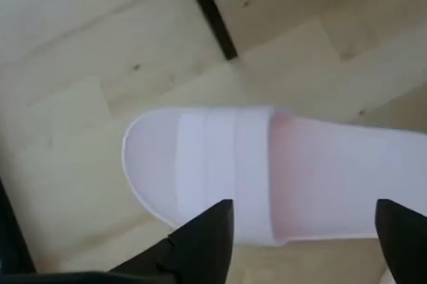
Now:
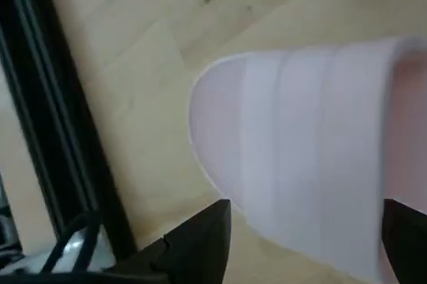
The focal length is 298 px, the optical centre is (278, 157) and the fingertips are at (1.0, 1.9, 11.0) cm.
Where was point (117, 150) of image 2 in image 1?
[22, 189]
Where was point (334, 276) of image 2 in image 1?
[238, 262]
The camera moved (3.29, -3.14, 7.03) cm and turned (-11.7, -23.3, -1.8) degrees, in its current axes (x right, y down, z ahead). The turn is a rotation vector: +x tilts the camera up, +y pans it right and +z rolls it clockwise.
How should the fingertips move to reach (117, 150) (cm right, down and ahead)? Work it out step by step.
In image 1: (22, 189)
Lens distortion: small
Corrected for the turn = (22, 189) rotated by (11.7, 23.3, 1.8) degrees = (185, 122)
Disparity in x = 185 - 117 = 68 px
Pixels from centre = 185 - 278 = -93 px
Depth = (focal length * move right - pixels from centre * move ahead) / disparity = (298 * 3.29 - (-93) * 7.03) / 68 = (980.42 - (-653.79)) / 68 = 1634.21 / 68 = 24.0 cm
Right of the camera = (x - centre x) * depth / focal length = (117 - 278) * 24.0 / 298 = -13.0 cm
Down from the camera = (y - centre y) * depth / focal length = (150 - 157) * 24.0 / 298 = -0.6 cm
From the fingertips = (right, down, depth) - fingertips = (-13.0, -0.6, 24.0) - (1.0, 1.9, 11.0) = (-14.0, -2.5, 13.0) cm
If I closed now, would that point be between the fingertips? no
